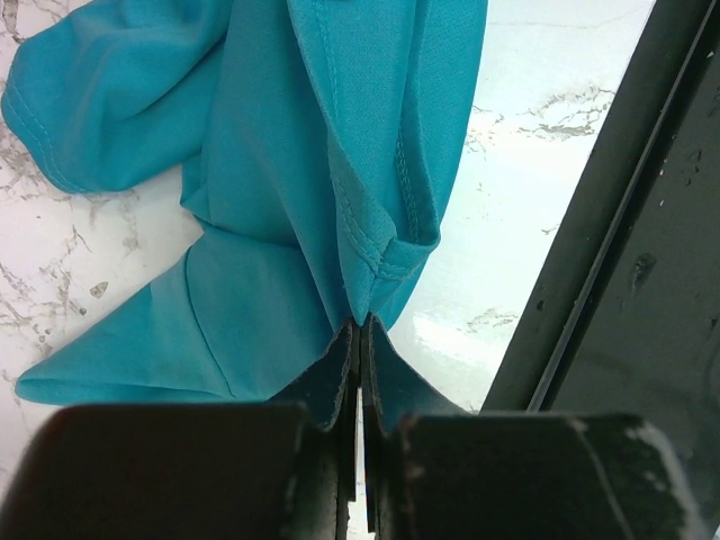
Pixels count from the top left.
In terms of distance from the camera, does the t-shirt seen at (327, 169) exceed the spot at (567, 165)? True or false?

false

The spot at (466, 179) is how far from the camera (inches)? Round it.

9 in

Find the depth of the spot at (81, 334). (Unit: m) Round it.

0.24 m

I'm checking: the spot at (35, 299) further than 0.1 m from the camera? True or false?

true

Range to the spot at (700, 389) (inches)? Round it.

9 in

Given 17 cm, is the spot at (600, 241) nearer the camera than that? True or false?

false

